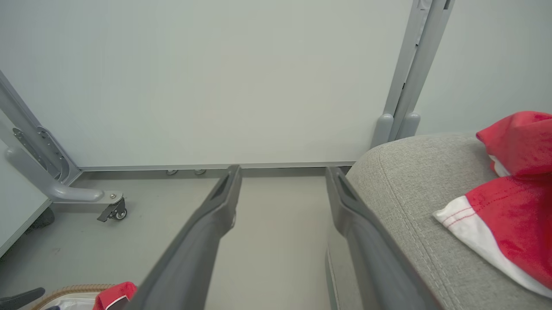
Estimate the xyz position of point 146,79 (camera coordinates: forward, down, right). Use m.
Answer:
(0.491, -0.178, -0.304)

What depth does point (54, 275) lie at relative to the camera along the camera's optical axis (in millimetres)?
488

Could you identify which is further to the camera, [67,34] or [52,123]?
[52,123]

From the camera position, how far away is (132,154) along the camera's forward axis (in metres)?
0.636

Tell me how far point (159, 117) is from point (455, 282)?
629mm

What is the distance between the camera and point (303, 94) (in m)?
0.510

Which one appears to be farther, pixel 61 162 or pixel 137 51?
pixel 61 162

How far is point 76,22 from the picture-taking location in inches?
16.31

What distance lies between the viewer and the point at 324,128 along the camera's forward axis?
22.37 inches

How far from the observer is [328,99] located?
1.693 feet

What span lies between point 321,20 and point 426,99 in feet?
1.060

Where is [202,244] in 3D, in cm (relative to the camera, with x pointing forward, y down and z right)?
(6.9, 3.0, -2.4)

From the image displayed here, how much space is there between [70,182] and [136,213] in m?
0.255

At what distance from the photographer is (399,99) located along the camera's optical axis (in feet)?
1.719

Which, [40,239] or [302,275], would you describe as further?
[40,239]

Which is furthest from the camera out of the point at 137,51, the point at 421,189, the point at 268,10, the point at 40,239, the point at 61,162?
the point at 61,162

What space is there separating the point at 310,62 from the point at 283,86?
80 mm

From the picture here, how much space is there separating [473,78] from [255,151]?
566 mm

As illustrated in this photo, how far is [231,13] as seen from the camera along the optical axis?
0.408m

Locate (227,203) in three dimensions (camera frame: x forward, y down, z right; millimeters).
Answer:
(85, 20, -19)

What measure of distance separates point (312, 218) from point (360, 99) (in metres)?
0.333

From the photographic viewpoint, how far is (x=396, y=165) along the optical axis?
0.255m

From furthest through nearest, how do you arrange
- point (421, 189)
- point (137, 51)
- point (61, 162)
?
point (61, 162)
point (137, 51)
point (421, 189)
